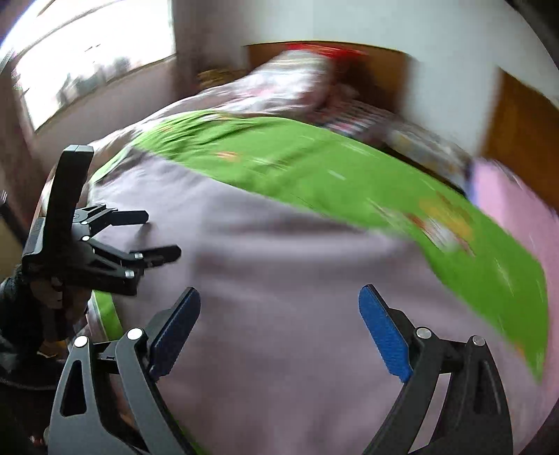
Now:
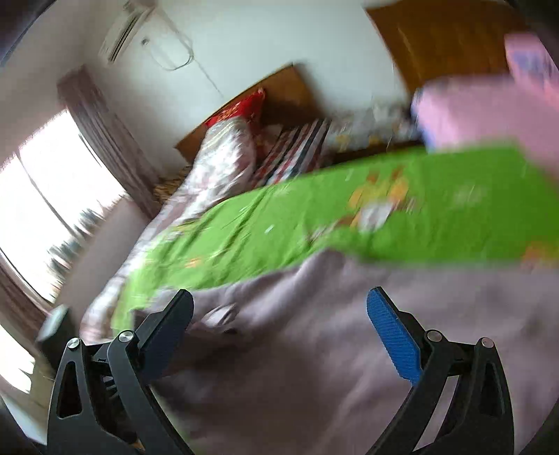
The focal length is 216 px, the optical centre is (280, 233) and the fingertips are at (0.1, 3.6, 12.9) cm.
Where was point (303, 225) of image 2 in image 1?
[373, 195]
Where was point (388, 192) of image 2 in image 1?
[457, 226]
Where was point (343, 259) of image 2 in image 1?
[415, 257]
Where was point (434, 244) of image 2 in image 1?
[478, 296]
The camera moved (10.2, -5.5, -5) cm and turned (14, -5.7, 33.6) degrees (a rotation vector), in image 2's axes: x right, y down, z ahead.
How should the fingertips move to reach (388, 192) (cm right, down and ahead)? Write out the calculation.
Match in image 1: (457, 226)
Lens distortion: too large to triangulate
Depth by eye ≈ 30.2 cm
Right of the camera ≈ 16.8 cm
Down from the camera ≈ -6.4 cm
From the fingertips = (right, down, depth) - fingertips = (16.8, -6.4, 30.2) - (0.1, 3.6, 12.9) = (16.7, -10.0, 17.3) cm
Between the fingers? no
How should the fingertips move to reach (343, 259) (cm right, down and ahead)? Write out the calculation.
Match in image 1: (415, 257)
Lens distortion: too large to triangulate
Depth by eye ≈ 25.1 cm
Right of the camera ≈ 7.6 cm
Down from the camera ≈ 3.2 cm
From the fingertips = (right, down, depth) - fingertips = (7.6, 3.2, 25.1) - (0.1, 3.6, 12.9) = (7.5, -0.4, 12.2) cm
Between the fingers? no
